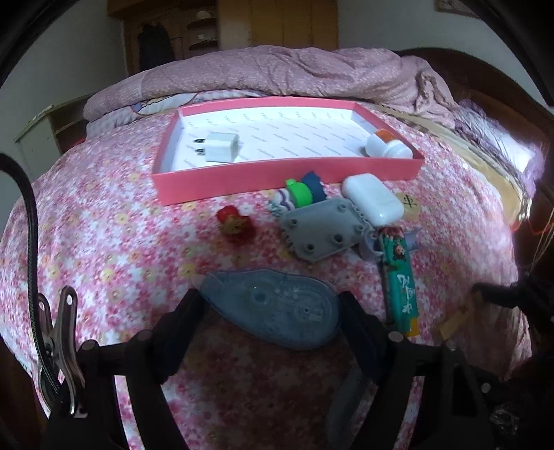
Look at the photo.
Q1. Depth-wise, the white charger @ x=222, y=147 or the grey plate @ x=321, y=232: which comes first?
A1. Of the white charger @ x=222, y=147 and the grey plate @ x=321, y=232, the lower depth value goes to the grey plate.

Q2. What's the z-distance of the green-blue toy @ x=301, y=194 from the camera (centimetres)?
A2. Seen from the camera, the green-blue toy @ x=301, y=194 lies at a depth of 15.8 centimetres.

Q3. The pink tray @ x=283, y=173 or the blue correction tape dispenser @ x=277, y=312: which one is nearer the camera?
A3. Comparing how far the pink tray @ x=283, y=173 and the blue correction tape dispenser @ x=277, y=312 are from the camera, the nearer is the blue correction tape dispenser.

Q4. Give me the range from the camera to the spot at pixel x=215, y=194. In centimetres, please.
A4. The distance from the camera to the spot at pixel x=215, y=194 is 16.9 centimetres.

